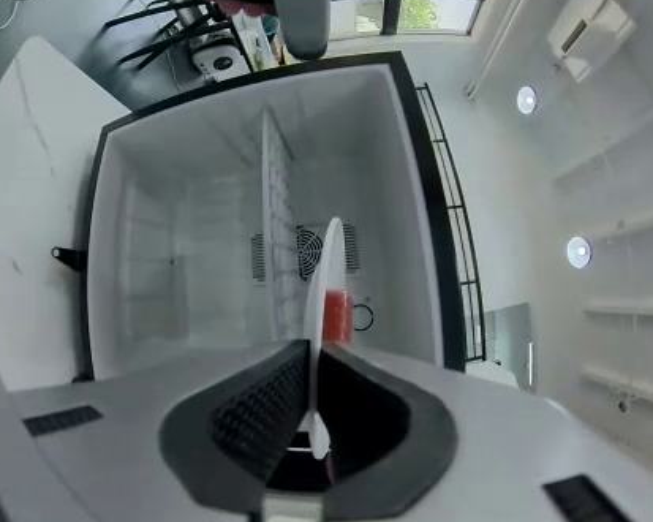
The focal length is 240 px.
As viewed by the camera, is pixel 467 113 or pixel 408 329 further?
pixel 467 113

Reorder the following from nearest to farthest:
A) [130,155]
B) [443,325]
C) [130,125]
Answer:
1. [443,325]
2. [130,125]
3. [130,155]

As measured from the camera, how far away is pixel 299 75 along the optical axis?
22.4 cm

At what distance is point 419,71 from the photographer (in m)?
4.290

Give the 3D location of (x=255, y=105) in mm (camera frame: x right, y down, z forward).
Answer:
(-92, -200, 260)

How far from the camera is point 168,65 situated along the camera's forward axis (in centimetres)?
131.8

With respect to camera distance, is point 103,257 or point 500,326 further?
point 500,326

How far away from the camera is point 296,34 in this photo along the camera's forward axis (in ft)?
0.281

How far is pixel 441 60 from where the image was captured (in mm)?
3961

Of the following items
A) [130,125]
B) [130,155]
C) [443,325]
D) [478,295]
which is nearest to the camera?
[443,325]

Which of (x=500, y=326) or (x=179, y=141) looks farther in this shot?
(x=500, y=326)

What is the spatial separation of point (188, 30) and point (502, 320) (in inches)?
242.21

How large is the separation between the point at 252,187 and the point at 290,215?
0.408ft

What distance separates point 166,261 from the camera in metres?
0.410

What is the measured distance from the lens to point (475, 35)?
129.97 inches

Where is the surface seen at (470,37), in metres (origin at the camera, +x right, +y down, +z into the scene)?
(3.220, -4.673, 3.360)

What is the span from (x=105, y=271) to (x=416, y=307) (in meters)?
0.414

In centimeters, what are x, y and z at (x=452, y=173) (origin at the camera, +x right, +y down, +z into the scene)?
(266.0, -176.0, 443.3)

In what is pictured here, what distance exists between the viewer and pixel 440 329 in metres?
0.199

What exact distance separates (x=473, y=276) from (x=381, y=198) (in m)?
4.809

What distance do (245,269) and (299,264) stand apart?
0.107 metres

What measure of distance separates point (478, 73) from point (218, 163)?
647.3 centimetres

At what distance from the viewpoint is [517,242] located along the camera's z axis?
13.476 feet
